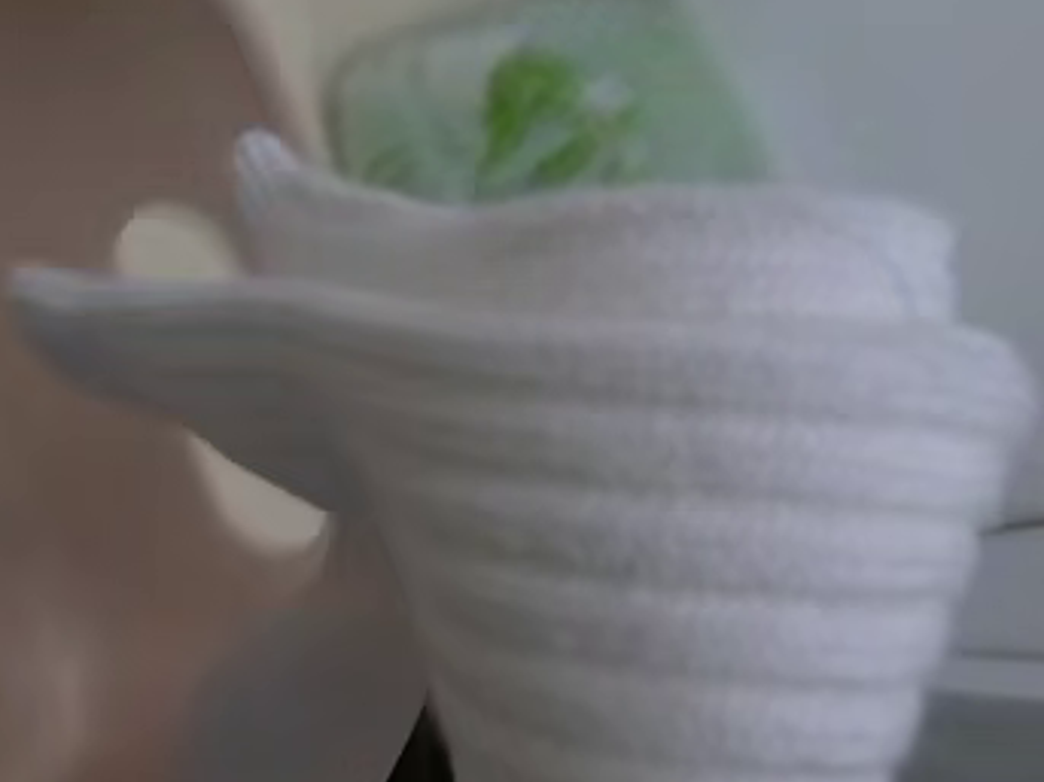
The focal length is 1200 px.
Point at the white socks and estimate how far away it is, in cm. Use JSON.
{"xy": [628, 622], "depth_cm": 5.4}
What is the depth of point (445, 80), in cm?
34.8
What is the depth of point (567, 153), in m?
0.358
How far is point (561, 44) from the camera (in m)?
0.378
